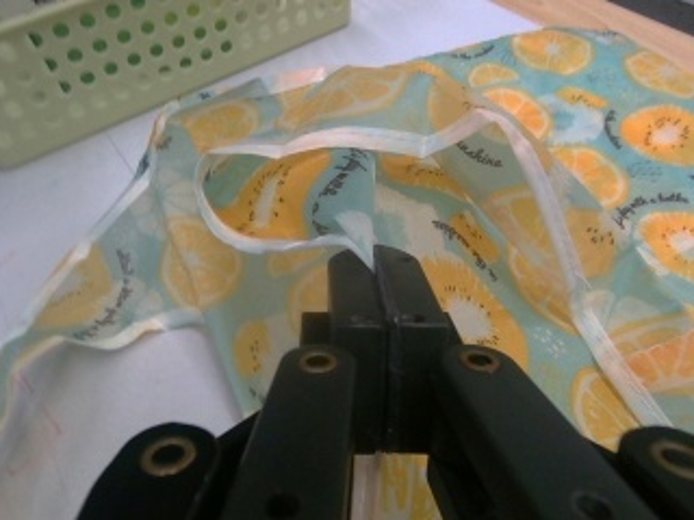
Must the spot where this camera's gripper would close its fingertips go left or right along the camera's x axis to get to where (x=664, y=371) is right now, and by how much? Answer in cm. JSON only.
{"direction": "right", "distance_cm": 12.9}

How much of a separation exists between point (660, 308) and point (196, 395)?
0.675 ft

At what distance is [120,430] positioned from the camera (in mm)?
193

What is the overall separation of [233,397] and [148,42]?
0.223 metres

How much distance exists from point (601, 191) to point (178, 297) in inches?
8.82

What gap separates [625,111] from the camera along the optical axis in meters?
0.288

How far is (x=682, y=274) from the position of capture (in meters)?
0.225

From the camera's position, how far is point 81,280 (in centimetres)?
21.9

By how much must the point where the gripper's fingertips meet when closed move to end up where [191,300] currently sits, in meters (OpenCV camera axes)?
(-0.077, 0.013, 0.107)

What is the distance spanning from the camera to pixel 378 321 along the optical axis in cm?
8.4

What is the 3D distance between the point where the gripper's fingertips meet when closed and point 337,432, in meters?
0.057

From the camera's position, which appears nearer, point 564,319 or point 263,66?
point 564,319

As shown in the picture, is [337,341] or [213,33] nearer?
[337,341]

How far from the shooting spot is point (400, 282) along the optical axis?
0.316 ft

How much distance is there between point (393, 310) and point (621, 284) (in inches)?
6.86

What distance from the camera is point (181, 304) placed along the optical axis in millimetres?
222

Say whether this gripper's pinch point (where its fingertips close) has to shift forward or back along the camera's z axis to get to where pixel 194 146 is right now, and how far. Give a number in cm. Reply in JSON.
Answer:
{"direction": "forward", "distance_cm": 10.4}

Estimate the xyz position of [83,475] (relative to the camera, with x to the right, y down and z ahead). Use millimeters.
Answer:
(-106, 87, 184)

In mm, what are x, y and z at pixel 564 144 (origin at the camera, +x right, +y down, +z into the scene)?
(124, -66, 274)

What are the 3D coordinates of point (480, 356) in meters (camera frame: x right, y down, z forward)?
(0.021, 0.015, 0.075)

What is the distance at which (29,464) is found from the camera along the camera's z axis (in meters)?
0.187

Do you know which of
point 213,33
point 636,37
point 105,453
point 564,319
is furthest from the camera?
point 636,37

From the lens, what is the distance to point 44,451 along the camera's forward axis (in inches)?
7.49

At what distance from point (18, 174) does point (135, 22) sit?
0.394 ft

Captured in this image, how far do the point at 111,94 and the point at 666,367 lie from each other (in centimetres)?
33.4

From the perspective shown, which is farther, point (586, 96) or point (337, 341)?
point (586, 96)

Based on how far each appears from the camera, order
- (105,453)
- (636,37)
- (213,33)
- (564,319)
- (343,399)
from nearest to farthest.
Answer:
(343,399) < (105,453) < (564,319) < (213,33) < (636,37)
